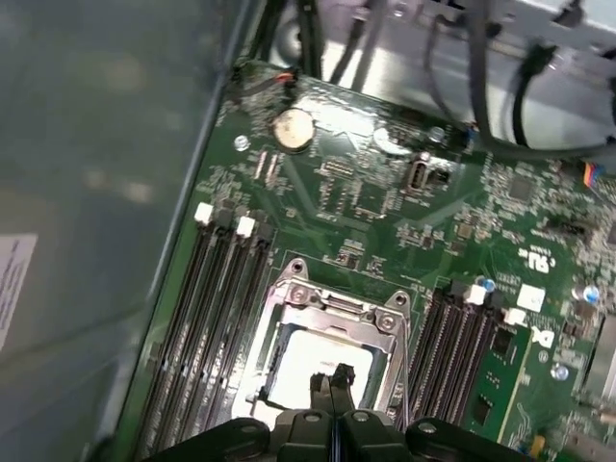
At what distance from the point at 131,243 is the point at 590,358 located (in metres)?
0.236

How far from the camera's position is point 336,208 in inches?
7.83

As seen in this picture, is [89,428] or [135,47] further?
[89,428]

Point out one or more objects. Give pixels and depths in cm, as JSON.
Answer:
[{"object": "motherboard", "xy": [375, 206], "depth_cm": 20.0}, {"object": "cpu", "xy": [296, 359], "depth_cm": 19.0}]

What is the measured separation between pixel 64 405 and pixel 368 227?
0.152m

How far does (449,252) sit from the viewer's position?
0.200 m

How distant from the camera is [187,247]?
19.5cm

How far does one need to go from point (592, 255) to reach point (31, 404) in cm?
25.7

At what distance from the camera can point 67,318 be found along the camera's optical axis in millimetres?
120

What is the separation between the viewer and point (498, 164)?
7.93 inches

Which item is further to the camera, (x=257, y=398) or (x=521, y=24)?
(x=257, y=398)

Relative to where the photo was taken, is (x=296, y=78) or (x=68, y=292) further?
(x=296, y=78)

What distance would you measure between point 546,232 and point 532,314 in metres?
0.044

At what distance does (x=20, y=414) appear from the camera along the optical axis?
112 mm

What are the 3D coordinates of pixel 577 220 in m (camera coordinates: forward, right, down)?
(0.202, 0.145, -0.008)

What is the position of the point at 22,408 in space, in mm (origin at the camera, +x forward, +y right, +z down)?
(112, -85, 51)

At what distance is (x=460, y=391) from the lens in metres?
0.196

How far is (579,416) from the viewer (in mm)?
202
